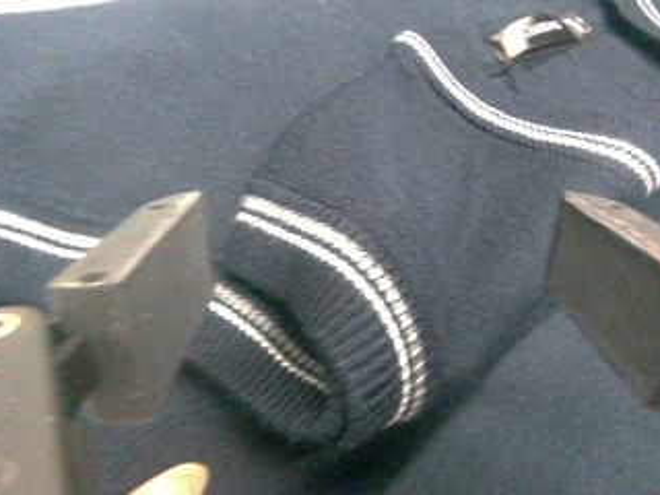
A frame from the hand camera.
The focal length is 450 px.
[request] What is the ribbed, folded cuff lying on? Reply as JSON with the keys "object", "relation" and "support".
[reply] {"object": "ribbed cuff", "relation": "on", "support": "dark knit fabric"}
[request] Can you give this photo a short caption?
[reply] A robot gripper hovers over a dark navy knit garment with white-striped trim.
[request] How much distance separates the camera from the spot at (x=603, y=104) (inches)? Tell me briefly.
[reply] The distance between the lens and the spot at (x=603, y=104) is 7.8 inches.
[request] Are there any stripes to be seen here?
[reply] Yes, there are.
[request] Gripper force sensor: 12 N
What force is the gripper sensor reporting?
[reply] 12 N
